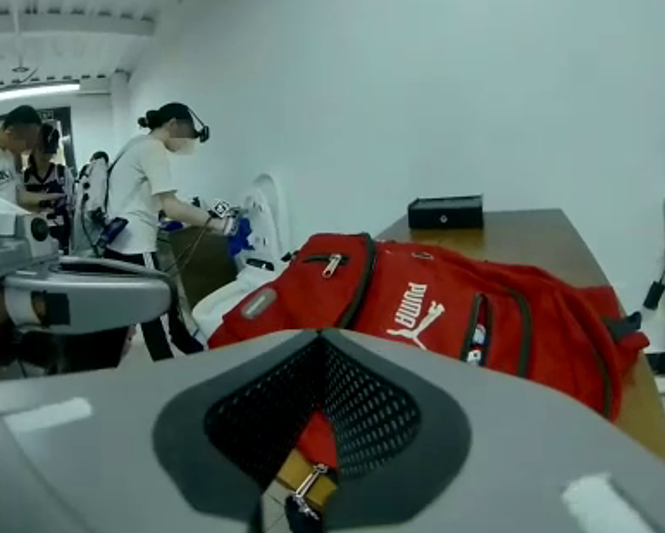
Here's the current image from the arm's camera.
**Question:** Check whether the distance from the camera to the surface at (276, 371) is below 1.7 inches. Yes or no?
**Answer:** No.

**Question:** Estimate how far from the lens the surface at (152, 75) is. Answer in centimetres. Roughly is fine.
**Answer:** It's roughly 196 centimetres from the lens.

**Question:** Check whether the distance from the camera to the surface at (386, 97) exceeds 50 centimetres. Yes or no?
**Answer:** Yes.

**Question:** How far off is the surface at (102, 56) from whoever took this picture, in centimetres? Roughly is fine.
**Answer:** It's roughly 191 centimetres from the lens.

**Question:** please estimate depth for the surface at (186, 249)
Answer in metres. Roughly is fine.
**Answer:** It's about 1.69 metres away.

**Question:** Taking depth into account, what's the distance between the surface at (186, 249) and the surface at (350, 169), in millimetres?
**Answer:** Around 1294 millimetres, point to point.

